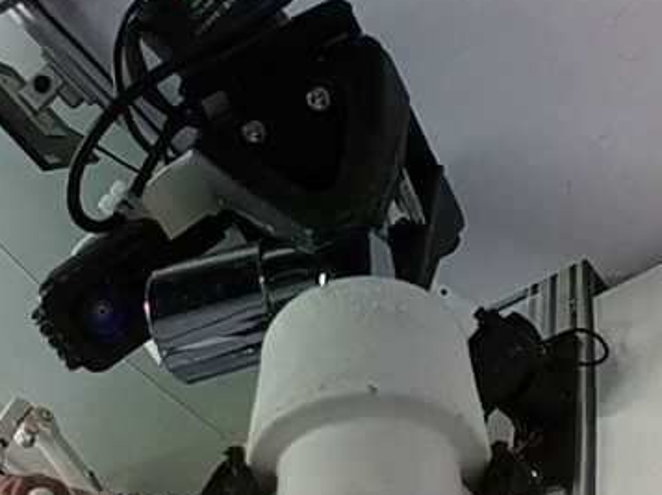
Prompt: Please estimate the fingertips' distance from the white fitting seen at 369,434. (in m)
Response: Distance is 0.021 m.

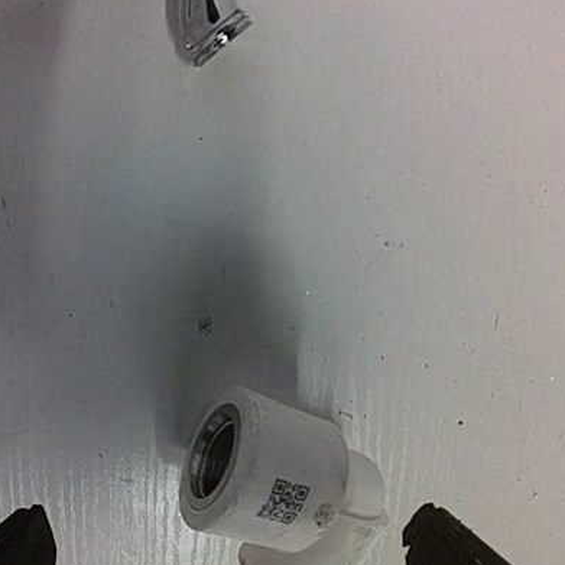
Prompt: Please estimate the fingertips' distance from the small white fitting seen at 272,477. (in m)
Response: Distance is 0.015 m.

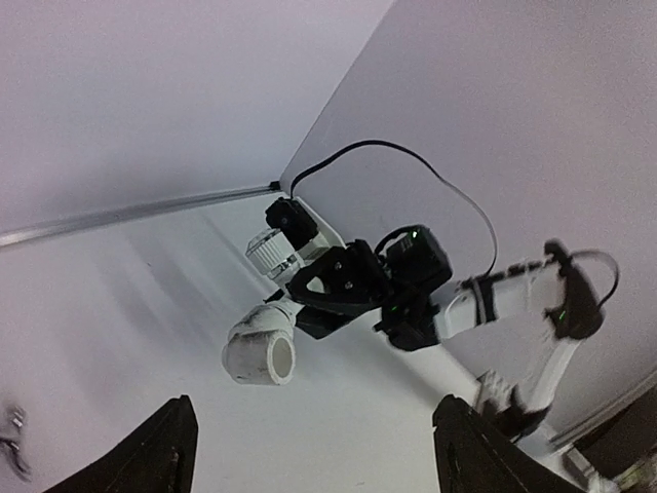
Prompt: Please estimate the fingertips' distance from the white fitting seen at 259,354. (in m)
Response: Distance is 0.105 m.

